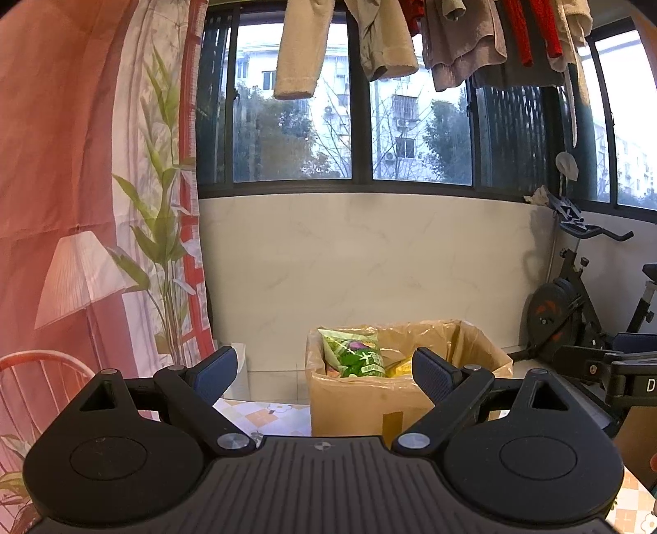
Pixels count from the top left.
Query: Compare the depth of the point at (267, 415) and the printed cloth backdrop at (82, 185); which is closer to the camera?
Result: printed cloth backdrop
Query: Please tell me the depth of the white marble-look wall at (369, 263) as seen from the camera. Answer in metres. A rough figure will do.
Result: 1.6
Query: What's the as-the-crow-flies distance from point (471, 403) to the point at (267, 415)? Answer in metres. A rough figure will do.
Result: 0.6
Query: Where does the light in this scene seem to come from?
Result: Daylight comes in through the windows, which look very bright.
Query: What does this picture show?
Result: A black gripper is in front of a lined cardboard box holding packets, in a room with wide windows, hanging clothes and an exercise bike.
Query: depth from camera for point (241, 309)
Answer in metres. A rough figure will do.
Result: 1.6
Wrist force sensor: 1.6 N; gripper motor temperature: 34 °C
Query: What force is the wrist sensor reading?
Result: The wrist force sensor reads 1.6 N.
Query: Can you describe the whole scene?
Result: A black two-jawed gripper fills the bottom of the view, with an open box of colourful packets just beyond it. Behind the box is a pale marble-look wall under a row of dark-framed windows, with clothes hanging above. A pink printed cloth with a plant and lamp design hangs on the left, and an exercise bike stands on the right.
